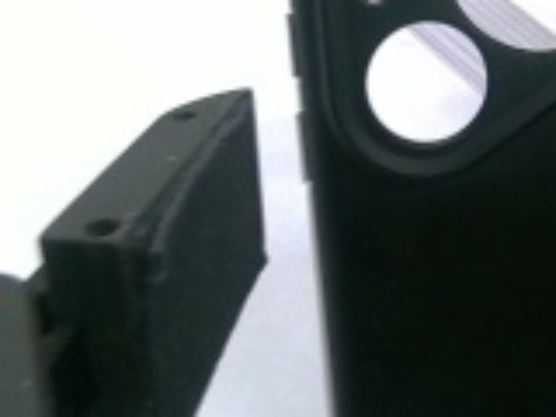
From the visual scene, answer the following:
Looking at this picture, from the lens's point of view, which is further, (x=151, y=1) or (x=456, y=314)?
(x=151, y=1)

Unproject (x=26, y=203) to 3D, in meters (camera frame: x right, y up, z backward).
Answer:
(-0.067, 0.002, -0.228)

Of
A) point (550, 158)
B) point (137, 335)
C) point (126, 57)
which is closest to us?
point (137, 335)

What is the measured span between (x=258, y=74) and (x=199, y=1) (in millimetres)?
55

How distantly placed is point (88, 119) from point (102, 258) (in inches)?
7.68

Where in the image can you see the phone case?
(543, 234)

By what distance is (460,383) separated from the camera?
109 millimetres

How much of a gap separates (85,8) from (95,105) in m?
0.06

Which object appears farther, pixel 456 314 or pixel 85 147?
pixel 85 147

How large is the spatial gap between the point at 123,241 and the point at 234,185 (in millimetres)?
24

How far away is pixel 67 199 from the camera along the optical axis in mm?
232

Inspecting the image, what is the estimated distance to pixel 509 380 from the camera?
109 mm

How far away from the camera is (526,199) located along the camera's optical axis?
0.10 meters

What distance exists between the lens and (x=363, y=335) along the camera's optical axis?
108 mm

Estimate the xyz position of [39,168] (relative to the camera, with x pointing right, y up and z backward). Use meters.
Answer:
(-0.067, 0.013, -0.239)

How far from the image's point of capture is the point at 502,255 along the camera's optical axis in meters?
0.10

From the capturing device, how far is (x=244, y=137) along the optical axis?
0.316ft

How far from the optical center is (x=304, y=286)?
8.82 inches
